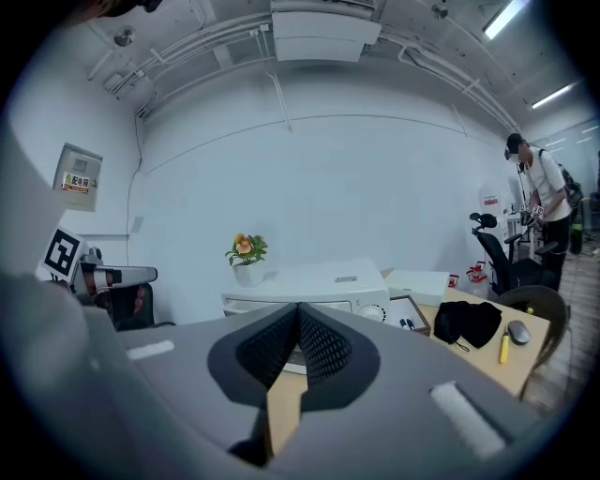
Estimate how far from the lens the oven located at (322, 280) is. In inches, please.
12.8 in
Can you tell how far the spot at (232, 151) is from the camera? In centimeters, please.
102.1 cm
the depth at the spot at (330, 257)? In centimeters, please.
100.5 cm
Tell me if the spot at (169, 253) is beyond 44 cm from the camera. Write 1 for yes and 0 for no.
1
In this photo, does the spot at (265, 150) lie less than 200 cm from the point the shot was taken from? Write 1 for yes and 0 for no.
1
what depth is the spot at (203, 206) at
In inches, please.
40.2 in
